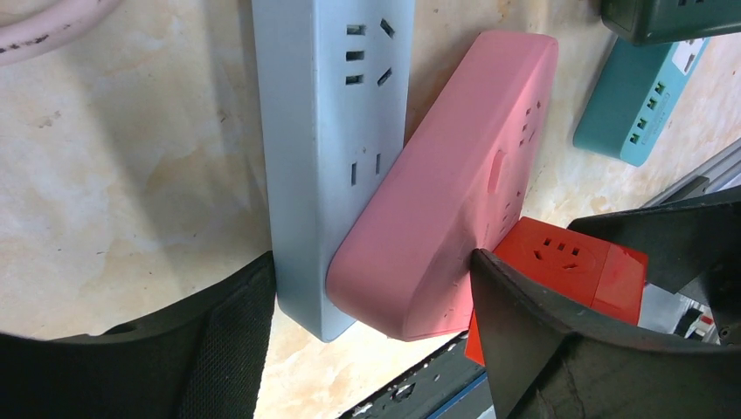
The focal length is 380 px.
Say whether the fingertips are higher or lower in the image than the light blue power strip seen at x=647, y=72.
lower
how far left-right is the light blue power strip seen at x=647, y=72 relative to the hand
15.9 centimeters to the right
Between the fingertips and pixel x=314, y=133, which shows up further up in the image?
pixel x=314, y=133
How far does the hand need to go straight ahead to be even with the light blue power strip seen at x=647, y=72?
12.2 centimeters
